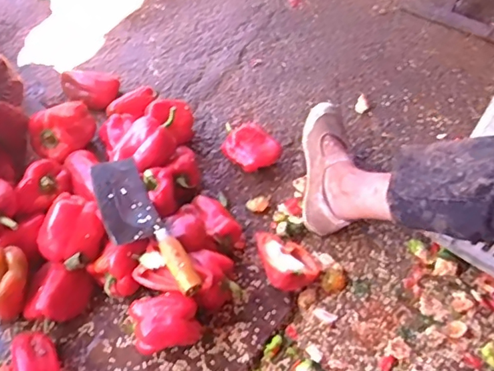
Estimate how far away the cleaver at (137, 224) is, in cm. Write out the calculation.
Edge pixels: (109, 162), (186, 295)
Actual span ≈ 22.8 cm
Apparent span = sqrt((186 - 109)^2 + (295 - 162)^2) = 154 px
Focal length ≈ 520 px
Depth = focal length * actual span / apparent span = 520 * 22.8 / 154 = 77.0 cm
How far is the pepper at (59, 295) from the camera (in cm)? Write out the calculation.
Edge pixels: (29, 292), (94, 292)
Actual span ≈ 9.8 cm
Apparent span = 94 - 29 = 65 px
Depth = focal length * actual span / apparent span = 520 * 9.8 / 65 = 78.4 cm
